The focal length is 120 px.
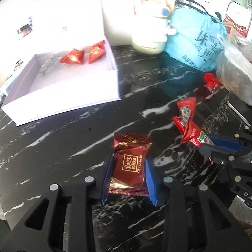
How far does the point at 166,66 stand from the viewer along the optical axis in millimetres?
264

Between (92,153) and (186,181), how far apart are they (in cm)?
13.1

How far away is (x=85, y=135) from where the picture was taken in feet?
0.542

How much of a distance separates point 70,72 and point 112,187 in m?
0.265

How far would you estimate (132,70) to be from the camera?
247 mm

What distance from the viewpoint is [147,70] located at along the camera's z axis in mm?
249

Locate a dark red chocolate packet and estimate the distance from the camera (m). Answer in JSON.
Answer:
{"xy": [130, 165], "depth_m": 0.114}

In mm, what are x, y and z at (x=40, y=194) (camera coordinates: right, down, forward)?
(-122, 98, 116)

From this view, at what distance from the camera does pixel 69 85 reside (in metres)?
0.147

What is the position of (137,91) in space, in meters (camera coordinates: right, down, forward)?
(0.021, -0.064, 0.212)

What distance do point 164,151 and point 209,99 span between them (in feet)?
0.550

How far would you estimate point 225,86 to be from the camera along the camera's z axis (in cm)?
23.6

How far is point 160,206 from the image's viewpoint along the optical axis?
4.58 inches

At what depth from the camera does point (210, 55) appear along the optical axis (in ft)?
0.669

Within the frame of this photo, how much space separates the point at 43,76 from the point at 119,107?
0.805 feet

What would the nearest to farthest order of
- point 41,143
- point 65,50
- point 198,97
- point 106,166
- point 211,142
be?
point 106,166 < point 211,142 < point 41,143 < point 198,97 < point 65,50

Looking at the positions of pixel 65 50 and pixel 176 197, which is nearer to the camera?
pixel 176 197

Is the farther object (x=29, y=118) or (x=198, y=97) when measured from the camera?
(x=198, y=97)
